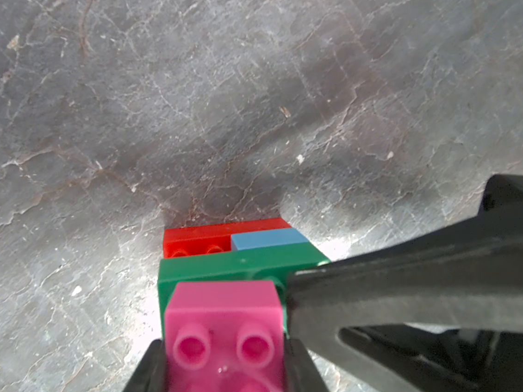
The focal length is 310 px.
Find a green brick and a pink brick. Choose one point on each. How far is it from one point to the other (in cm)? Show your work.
Green brick: pixel (269, 262), depth ~ 11.4 cm
Pink brick: pixel (222, 316), depth ~ 8.2 cm
Offset across the image ~ 1.8 cm
Depth offset = 11.4 - 8.2 = 3.2 cm
Total distance = sqrt(offset across the image**2 + depth offset**2) = sqrt(1.8**2 + 3.2**2) = 3.7 cm
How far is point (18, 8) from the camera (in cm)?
13.6
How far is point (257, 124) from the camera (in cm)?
15.9
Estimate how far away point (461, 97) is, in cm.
17.3
